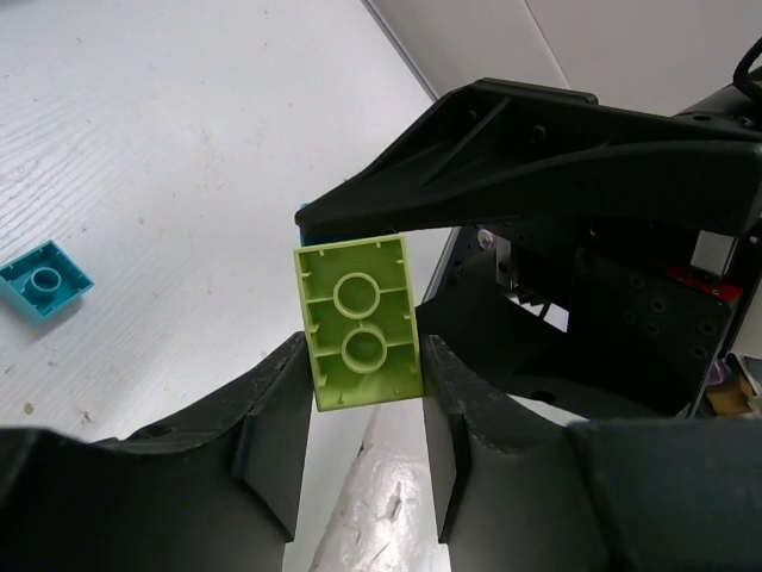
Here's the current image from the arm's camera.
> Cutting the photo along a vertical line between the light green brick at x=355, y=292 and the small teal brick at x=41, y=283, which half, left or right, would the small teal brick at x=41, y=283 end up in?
Left
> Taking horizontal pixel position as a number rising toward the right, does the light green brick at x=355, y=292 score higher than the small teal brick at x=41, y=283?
Yes
